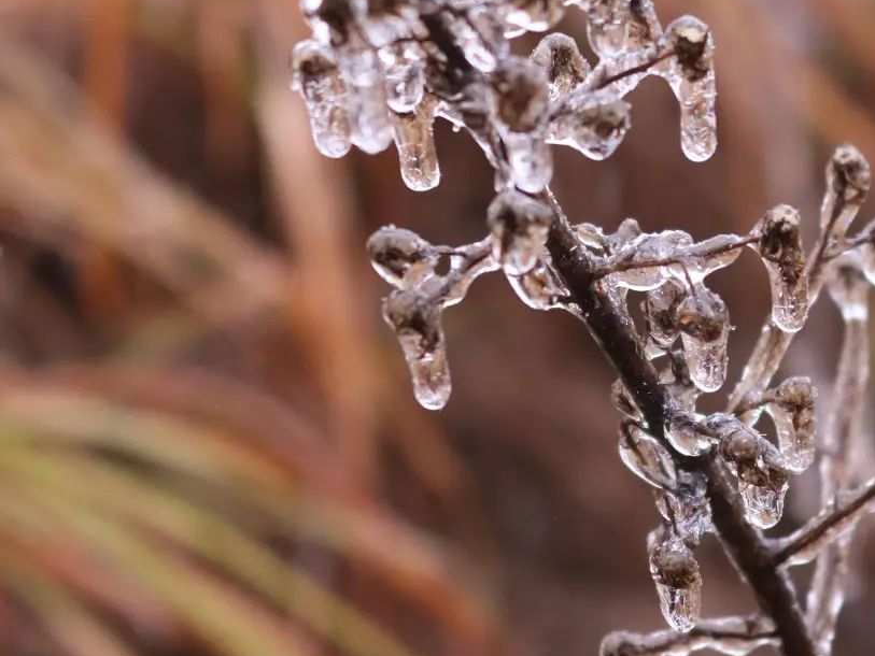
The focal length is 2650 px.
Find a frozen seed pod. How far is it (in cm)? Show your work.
Pixel: (694, 86)
Opposite edges: (687, 16), (701, 159)
Apparent span = √((701 − 687)² + (159 − 16)²) = 144 px
Physical span ≈ 1.3 cm
Distance from the camera = focal length × physical span ÷ apparent span = 2650 × 1.3 ÷ 144 = 23.9 cm
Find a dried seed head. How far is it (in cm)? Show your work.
Pixel: (785, 265)
Opposite edges: (777, 208), (791, 329)
Apparent span = √((791 − 777)² + (329 − 208)²) = 122 px
Physical span ≈ 1.1 cm
Distance from the camera = focal length × physical span ÷ apparent span = 2650 × 1.1 ÷ 122 = 23.9 cm
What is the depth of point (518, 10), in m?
0.22
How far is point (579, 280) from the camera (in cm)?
22.6
